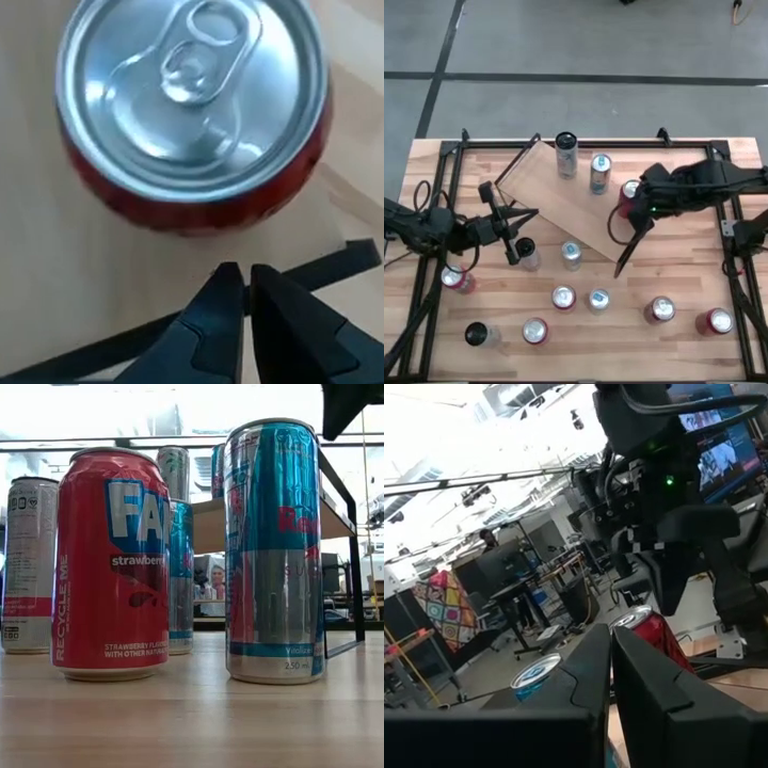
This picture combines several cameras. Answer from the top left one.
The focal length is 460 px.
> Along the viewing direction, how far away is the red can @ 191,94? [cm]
10.2 cm
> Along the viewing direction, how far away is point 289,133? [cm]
10.2 cm
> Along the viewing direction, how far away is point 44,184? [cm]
21.8 cm
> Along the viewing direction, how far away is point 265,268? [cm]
10.2 cm
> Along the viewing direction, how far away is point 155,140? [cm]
10.3 cm
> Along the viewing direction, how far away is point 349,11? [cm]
37.0 cm
